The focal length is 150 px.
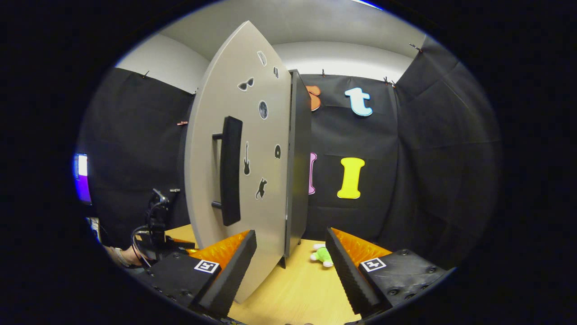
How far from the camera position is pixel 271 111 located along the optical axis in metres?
0.32

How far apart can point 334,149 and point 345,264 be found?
0.86 meters

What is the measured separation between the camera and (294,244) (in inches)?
20.72

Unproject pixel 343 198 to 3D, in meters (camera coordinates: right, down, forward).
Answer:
(0.361, 0.246, 0.902)

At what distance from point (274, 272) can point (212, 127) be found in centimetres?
68.2

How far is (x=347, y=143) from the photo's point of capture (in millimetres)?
863

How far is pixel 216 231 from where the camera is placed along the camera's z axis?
164 millimetres

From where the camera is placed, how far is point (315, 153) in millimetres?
902

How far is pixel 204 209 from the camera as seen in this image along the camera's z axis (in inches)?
5.87

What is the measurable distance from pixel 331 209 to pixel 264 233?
2.360ft

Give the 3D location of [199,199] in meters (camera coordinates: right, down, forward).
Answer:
(-0.106, 0.045, 0.144)

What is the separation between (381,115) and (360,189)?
60.7 centimetres

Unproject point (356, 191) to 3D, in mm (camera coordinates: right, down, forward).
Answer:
(451, 194, 881)

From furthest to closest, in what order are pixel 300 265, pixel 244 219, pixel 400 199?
pixel 400 199, pixel 300 265, pixel 244 219

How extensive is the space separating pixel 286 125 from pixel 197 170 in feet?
1.07

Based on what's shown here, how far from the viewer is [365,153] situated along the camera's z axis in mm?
848

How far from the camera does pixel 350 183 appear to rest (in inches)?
34.82

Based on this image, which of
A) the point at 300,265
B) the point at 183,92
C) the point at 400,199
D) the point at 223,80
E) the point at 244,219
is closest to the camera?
the point at 223,80

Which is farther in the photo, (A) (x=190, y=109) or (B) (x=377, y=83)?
(A) (x=190, y=109)

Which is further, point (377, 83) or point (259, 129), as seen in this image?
point (377, 83)

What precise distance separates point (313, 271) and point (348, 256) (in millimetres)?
631

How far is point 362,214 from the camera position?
890 mm

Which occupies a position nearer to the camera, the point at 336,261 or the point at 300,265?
the point at 336,261
